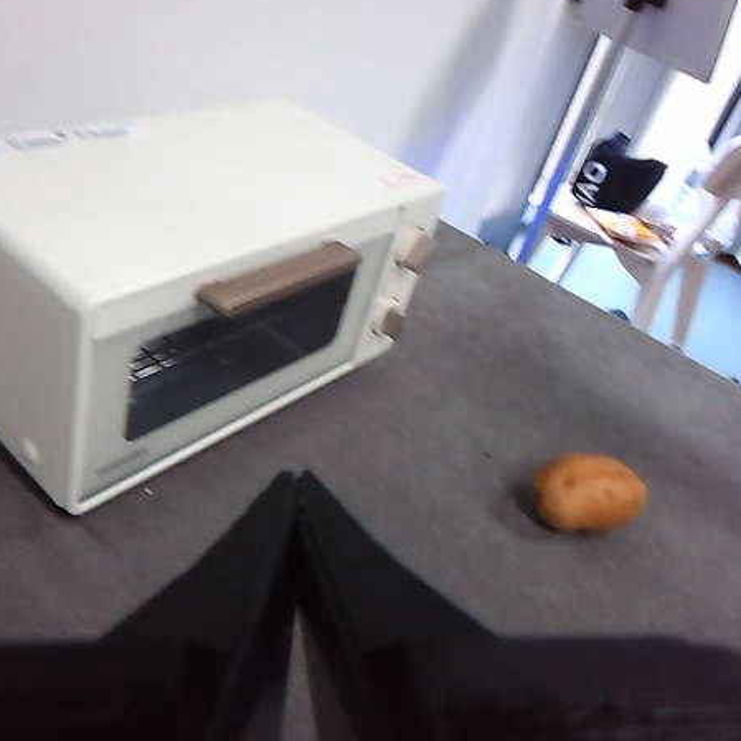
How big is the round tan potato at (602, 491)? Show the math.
Real span ~ 8.9 cm
Endpoints: (535, 491), (647, 491)
Span in pixels = 647 - 535 = 112 px
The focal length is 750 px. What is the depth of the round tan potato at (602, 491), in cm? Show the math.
Distance = focal length * real span / span in pixels = 750 * 8.9 / 112 = 59.6 cm
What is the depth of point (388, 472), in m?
0.636
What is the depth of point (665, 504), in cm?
67.7
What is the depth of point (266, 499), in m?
0.117
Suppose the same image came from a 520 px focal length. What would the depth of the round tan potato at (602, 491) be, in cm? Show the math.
Distance = focal length * real span / span in pixels = 520 * 8.9 / 112 = 41.3 cm
